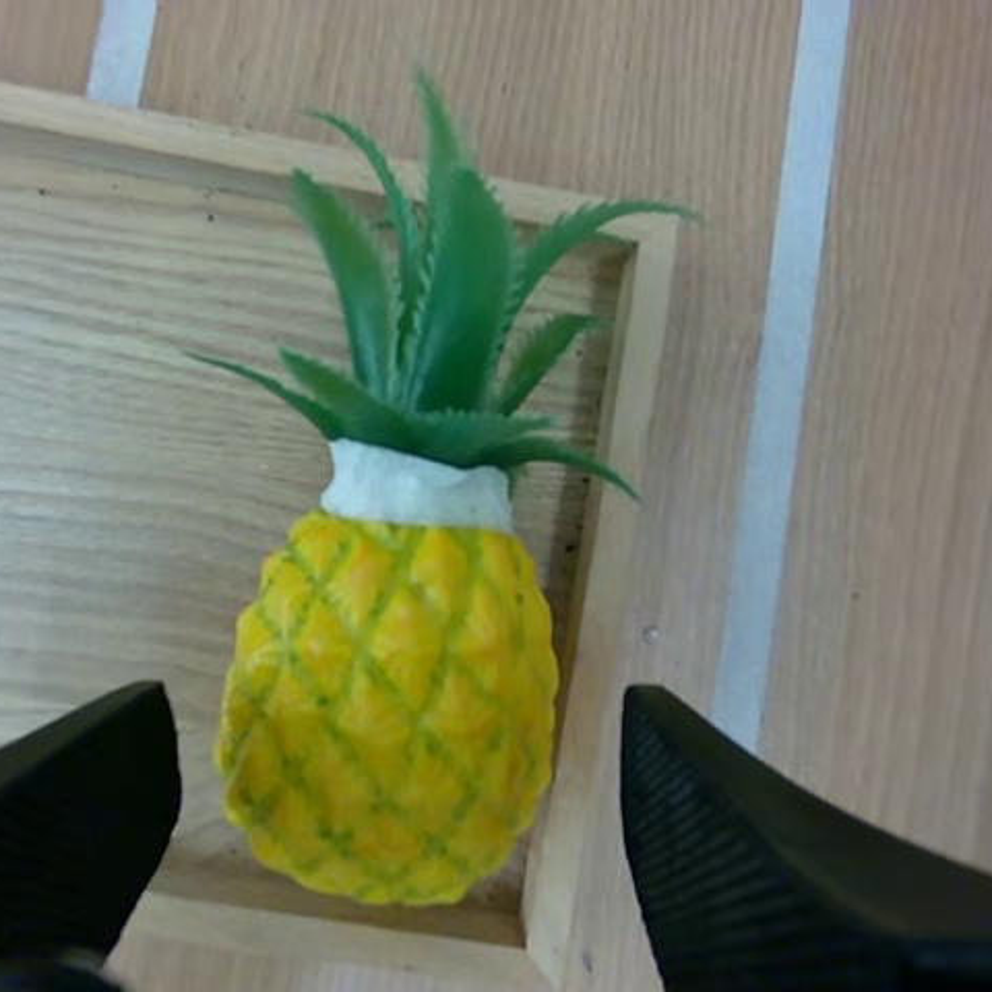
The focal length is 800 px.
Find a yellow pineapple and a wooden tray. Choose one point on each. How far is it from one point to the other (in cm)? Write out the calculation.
Yellow pineapple: at (391, 701), depth ≈ 11.5 cm
Wooden tray: at (9, 414), depth ≈ 17.0 cm
Difference in the image plane ≈ 10.1 cm
Depth difference = 17.0 - 11.5 = 5.5 cm
Straight-line distance = √(difference in the image plane² + depth difference²) = √(10.1² + 5.5²) = 11.5 cm
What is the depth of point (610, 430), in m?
0.164
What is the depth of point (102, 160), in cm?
16.8
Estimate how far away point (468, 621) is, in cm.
12.0
